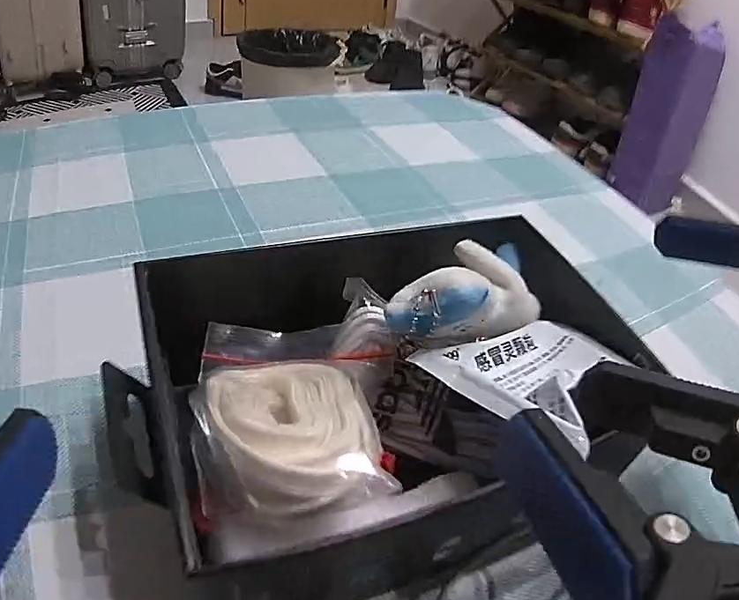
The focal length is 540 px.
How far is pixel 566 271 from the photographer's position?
227mm

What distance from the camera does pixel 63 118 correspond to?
1.38 metres

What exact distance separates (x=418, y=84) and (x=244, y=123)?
143.1 cm

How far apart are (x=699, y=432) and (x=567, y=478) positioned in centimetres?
5.0

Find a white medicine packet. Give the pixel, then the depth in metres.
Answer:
(511, 371), 0.181 metres

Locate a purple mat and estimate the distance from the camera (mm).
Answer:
(671, 104), 1162 mm

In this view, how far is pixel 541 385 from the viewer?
172 millimetres

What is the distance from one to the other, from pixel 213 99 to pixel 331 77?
1.828 feet

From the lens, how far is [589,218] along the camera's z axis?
419 mm

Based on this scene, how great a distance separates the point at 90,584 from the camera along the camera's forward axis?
15.7 centimetres

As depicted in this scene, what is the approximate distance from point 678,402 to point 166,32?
185.3 cm

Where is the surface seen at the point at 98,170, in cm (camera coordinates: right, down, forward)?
(-20.3, -9.7, 36.3)

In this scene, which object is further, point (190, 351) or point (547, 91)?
point (547, 91)

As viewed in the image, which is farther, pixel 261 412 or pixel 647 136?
pixel 647 136

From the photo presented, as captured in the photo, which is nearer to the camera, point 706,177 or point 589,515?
point 589,515

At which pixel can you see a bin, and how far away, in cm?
(287, 63), 110.4 cm

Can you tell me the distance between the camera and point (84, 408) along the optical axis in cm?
21.4

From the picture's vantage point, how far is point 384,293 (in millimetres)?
239

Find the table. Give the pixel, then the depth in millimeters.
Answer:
(71,235), 301 millimeters

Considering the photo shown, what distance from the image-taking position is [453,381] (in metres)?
0.18

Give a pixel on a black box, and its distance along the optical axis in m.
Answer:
(308, 562), 0.123 m

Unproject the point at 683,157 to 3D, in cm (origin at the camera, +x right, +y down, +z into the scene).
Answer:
(92.2, -38.0, 133.3)
